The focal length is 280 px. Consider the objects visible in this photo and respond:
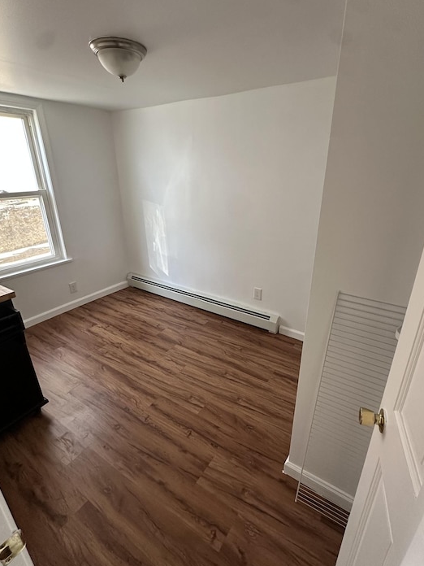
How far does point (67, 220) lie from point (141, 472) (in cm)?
261

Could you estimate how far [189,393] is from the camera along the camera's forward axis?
2.06 meters

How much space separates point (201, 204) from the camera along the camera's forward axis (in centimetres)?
285

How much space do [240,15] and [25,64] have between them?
141 centimetres

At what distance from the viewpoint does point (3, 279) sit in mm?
2678

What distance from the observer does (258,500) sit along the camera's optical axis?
1395 millimetres

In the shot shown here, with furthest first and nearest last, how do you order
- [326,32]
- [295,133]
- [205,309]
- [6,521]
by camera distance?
[205,309], [295,133], [326,32], [6,521]

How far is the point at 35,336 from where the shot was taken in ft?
9.18

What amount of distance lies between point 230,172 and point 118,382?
2.05 metres

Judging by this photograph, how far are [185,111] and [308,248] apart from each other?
5.77 feet

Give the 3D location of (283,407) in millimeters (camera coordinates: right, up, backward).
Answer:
(508, -869, -1922)

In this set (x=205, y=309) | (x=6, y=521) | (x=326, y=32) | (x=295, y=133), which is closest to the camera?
(x=6, y=521)

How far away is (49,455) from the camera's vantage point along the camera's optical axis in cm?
165

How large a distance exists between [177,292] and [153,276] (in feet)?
1.60

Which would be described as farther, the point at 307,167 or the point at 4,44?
the point at 307,167

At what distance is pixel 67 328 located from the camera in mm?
2913

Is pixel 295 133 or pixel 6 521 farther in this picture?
pixel 295 133

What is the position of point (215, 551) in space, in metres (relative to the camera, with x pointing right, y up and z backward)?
(0.02, -1.16, -1.22)

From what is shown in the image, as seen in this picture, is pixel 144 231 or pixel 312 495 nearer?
pixel 312 495

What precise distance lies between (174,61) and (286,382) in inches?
90.1

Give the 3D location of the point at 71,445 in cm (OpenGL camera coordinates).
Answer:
(-83, -97, -171)

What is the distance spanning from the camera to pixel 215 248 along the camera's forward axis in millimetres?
2936

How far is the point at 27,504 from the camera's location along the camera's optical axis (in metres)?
1.42
